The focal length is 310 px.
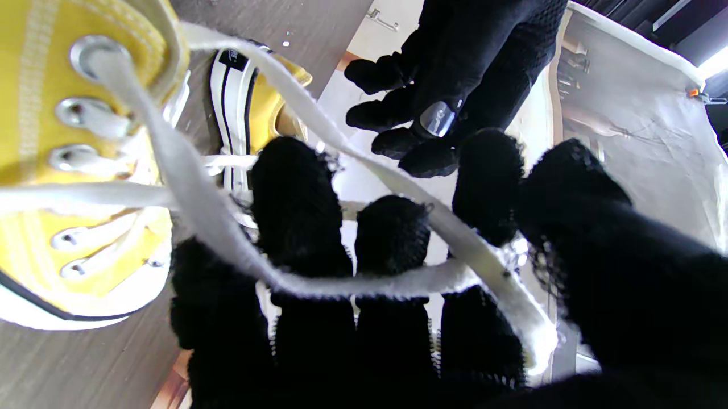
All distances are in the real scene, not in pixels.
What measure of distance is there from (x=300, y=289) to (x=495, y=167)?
0.201ft

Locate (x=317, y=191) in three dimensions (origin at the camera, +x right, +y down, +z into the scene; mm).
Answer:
(-11, -4, 75)

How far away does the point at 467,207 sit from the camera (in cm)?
8.7

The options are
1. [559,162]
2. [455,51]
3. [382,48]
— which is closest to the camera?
[559,162]

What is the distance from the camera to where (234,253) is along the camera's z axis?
0.263 feet

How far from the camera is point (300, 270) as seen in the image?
76mm

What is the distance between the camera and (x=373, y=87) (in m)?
0.223

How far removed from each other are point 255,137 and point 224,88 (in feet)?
0.146

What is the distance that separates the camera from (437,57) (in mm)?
150

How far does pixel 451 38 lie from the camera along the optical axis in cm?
14.6

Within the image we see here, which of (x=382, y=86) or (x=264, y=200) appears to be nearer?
(x=264, y=200)

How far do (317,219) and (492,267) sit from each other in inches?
1.91

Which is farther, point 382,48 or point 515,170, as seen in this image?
point 382,48

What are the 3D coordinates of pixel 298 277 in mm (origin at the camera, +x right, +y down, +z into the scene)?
(-15, 17, 76)

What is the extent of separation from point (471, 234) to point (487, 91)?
11.8cm

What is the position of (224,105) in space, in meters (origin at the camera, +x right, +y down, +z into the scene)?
(-0.104, -0.080, 0.237)

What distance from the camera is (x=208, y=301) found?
80 mm

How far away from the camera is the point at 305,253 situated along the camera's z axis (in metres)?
0.075

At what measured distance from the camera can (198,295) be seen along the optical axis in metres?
0.080

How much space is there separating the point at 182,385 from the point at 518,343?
456 millimetres

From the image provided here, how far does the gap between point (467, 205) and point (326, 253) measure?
0.136 ft

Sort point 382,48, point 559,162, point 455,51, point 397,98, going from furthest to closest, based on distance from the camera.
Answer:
point 382,48
point 397,98
point 455,51
point 559,162

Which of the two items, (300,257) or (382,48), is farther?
(382,48)
